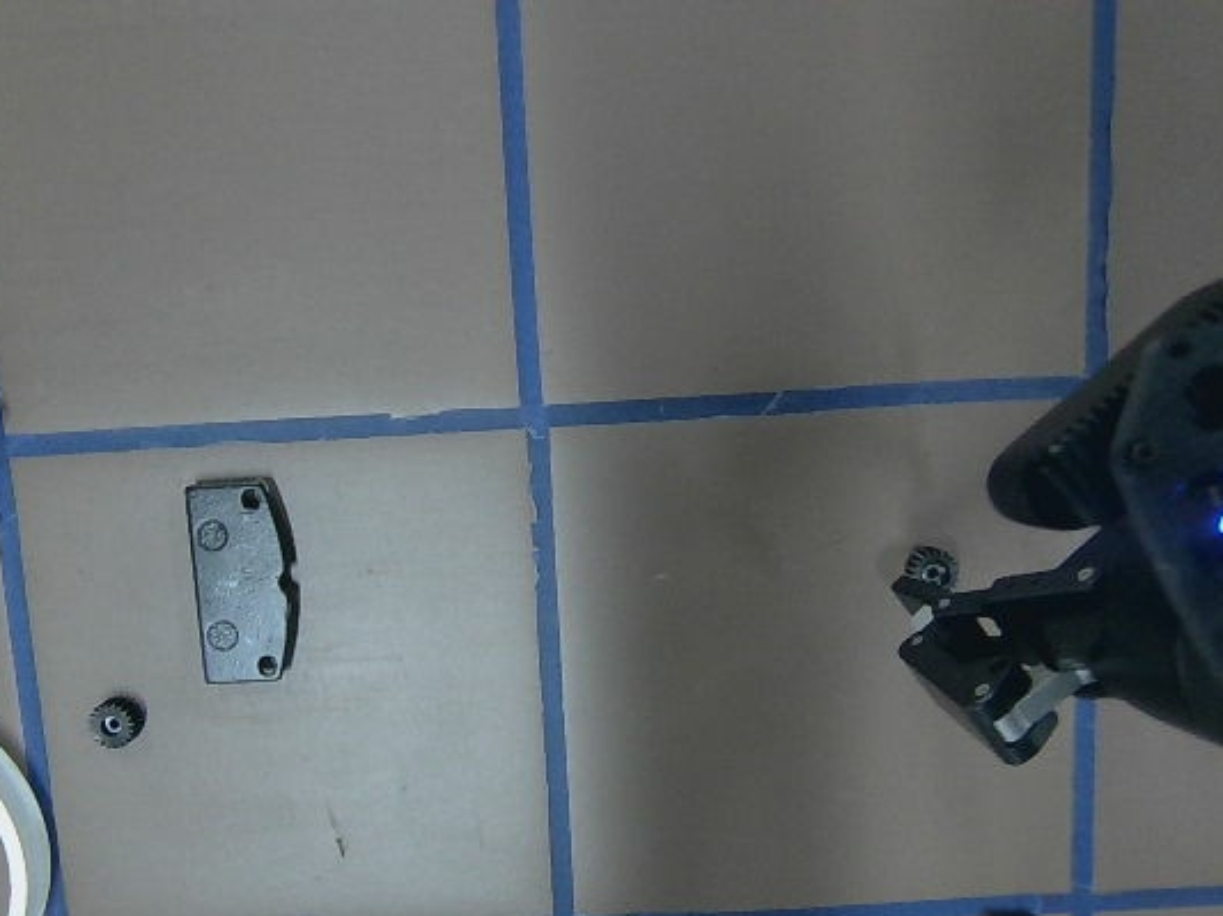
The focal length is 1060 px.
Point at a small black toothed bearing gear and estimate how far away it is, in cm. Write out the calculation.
Location: (118, 722)
Edges: (97, 740), (136, 701)
Apparent size = √((136 - 97)² + (740 - 701)²) = 55 px
True size ≈ 2.4 cm
Distance = focal length · true size / apparent size = 1060 · 2.4 / 55 = 46.3 cm
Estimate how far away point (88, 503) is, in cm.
47.2
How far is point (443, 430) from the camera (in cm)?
46.4
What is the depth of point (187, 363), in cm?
46.2
